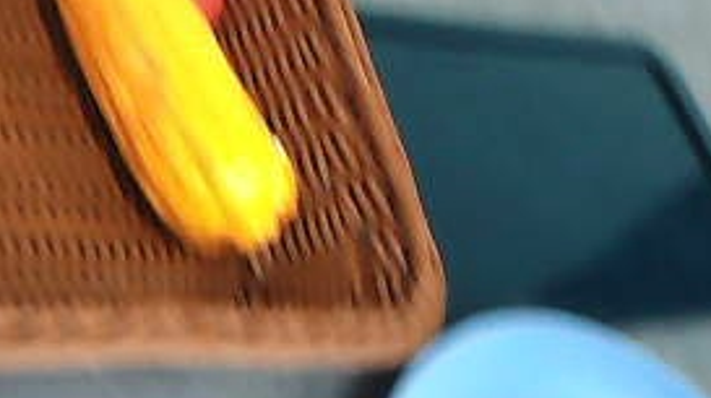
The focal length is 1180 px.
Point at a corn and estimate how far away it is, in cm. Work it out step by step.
Location: (212, 172)
Endpoints: (102, 108), (215, 39)
Size in pixels = √((215 − 102)² + (108 − 39)²) = 132 px
Actual size ≈ 4.2 cm
Distance from the camera = focal length × actual size / size in pixels = 1180 × 4.2 / 132 = 37.5 cm
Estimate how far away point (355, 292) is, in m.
0.373
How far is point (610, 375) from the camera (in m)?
0.453
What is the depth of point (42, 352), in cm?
28.5
